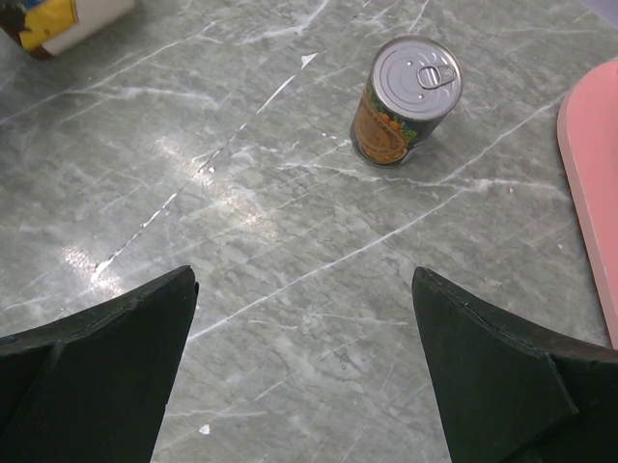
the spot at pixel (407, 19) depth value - 43.3 cm
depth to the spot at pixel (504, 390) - 7.6 cm
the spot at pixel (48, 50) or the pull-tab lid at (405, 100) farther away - the spot at pixel (48, 50)
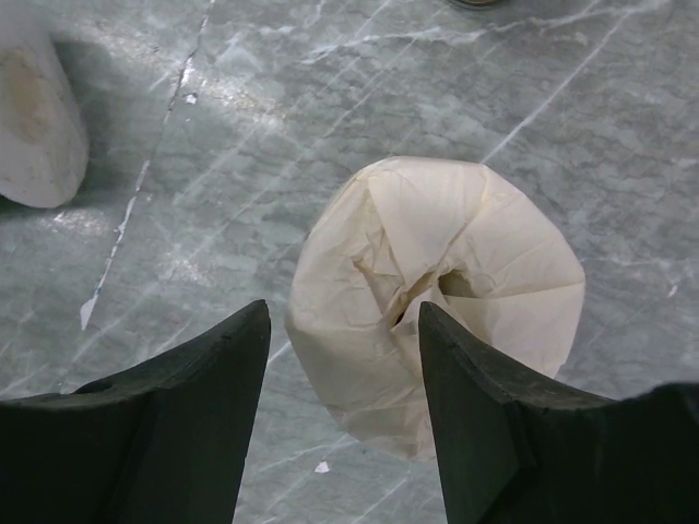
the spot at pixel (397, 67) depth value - 24.6 cm
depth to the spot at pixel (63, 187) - 20.4 cm
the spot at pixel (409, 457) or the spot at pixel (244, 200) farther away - the spot at pixel (244, 200)
